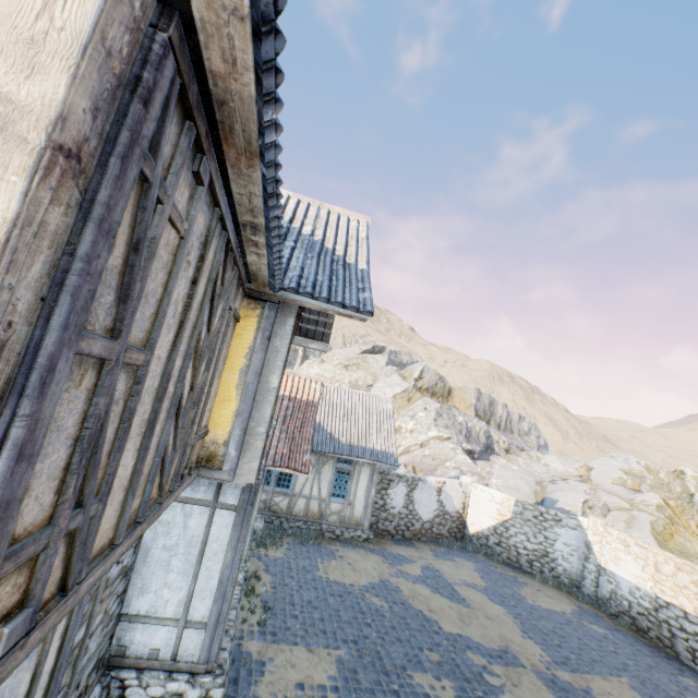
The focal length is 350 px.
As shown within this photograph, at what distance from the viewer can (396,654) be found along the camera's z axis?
27.5ft

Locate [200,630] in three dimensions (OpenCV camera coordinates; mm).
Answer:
(-2358, 4465, 5527)

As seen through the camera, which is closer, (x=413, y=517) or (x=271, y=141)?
(x=271, y=141)

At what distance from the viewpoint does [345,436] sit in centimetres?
1596

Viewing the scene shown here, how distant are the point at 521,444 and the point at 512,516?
71.4 feet

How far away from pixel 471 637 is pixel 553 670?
2043 mm

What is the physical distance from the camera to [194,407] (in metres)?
4.05

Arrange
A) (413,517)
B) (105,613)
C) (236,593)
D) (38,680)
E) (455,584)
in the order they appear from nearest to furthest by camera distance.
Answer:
1. (38,680)
2. (105,613)
3. (236,593)
4. (455,584)
5. (413,517)

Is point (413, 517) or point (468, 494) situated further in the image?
point (468, 494)

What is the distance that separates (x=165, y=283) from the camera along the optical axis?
231cm

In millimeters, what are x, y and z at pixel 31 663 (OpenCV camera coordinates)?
(-2747, 2719, 3016)

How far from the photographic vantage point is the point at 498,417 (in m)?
40.3

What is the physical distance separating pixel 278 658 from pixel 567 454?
69.1 m

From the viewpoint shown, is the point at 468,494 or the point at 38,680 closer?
the point at 38,680

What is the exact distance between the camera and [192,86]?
1878 millimetres

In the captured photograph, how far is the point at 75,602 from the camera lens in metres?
2.04

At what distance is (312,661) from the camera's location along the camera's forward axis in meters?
7.58

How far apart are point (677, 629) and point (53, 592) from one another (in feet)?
57.1

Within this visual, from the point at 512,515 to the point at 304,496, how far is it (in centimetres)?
1024

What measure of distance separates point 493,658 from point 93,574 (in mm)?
10974

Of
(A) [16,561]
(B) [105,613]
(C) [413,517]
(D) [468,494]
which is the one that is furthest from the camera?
(D) [468,494]

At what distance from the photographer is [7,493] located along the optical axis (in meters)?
1.25

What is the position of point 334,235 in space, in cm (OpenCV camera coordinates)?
(-31, -241, 739)
